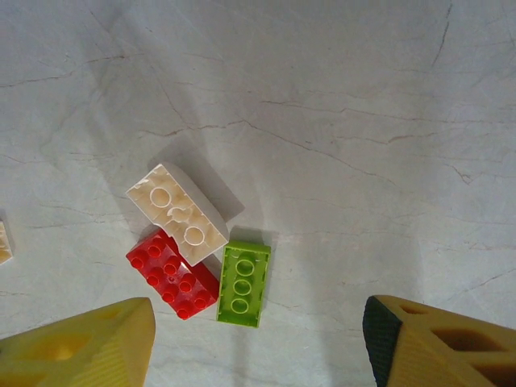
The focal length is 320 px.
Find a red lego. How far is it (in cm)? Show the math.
Position in the image: (189, 288)
Opposite edges: (145, 239), (205, 306)
Apparent size = sqrt((205 - 145)**2 + (306 - 239)**2) = 90 px
True size ~ 6.2 cm
Depth = focal length * true size / apparent size = 320 * 6.2 / 90 = 22.0 cm
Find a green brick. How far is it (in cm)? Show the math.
Position in the image: (246, 260)
Opposite edges: (221, 280), (265, 287)
Apparent size = sqrt((265 - 221)**2 + (287 - 280)**2) = 45 px
True size ~ 3.2 cm
Depth = focal length * true size / apparent size = 320 * 3.2 / 45 = 22.8 cm
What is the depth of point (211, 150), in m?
0.205
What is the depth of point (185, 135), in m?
0.204
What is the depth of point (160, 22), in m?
0.183
